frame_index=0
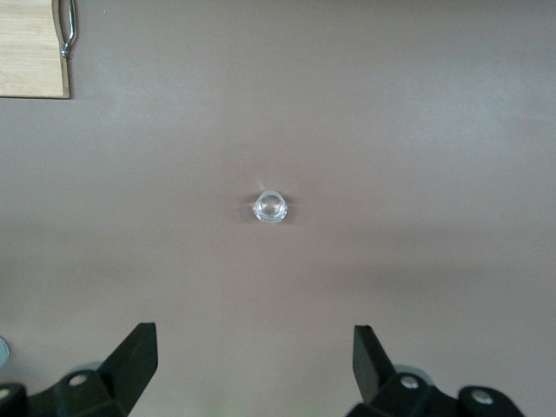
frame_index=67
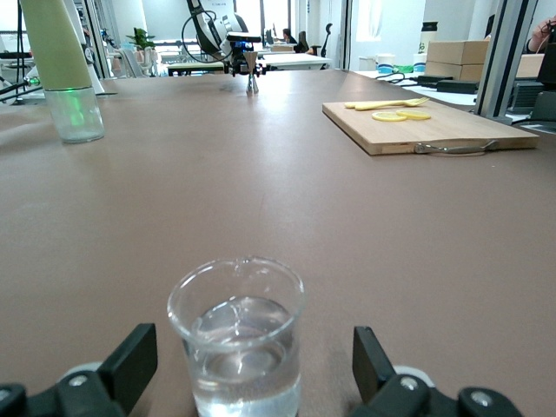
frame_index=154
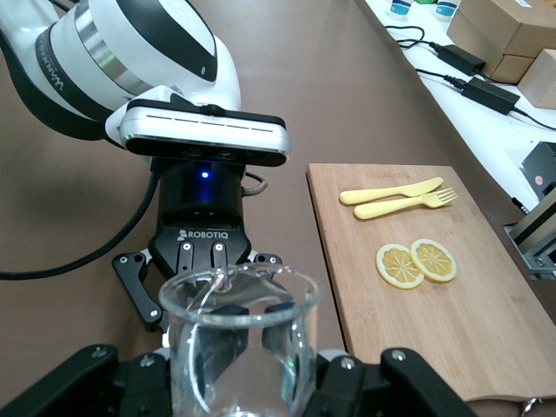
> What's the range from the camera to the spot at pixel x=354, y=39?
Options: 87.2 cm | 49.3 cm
87.2 cm
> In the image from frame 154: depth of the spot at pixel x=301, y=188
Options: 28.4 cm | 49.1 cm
49.1 cm
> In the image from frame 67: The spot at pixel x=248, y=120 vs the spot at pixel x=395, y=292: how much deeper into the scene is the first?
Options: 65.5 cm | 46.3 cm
46.3 cm
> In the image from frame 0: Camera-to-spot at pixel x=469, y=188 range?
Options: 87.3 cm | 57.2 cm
57.2 cm
